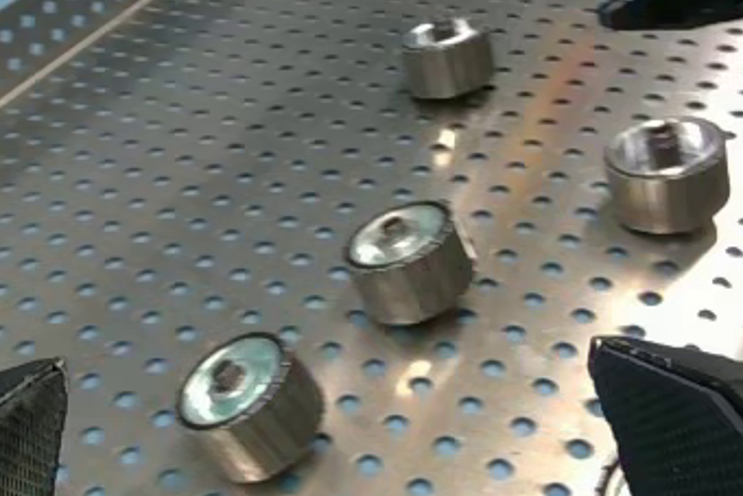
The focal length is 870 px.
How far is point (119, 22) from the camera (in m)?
0.43
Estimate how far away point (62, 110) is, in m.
0.38
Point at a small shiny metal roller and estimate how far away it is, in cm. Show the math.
Position in the image: (248, 400)
Edge pixels: (209, 353), (297, 459)
Span in pixels = √((297 − 209)² + (459 − 353)²) = 138 px
True span ≈ 3.8 cm
Depth = focal length × true span / span in pixels = 870 × 3.8 / 138 = 24.0 cm
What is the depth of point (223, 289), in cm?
27.8
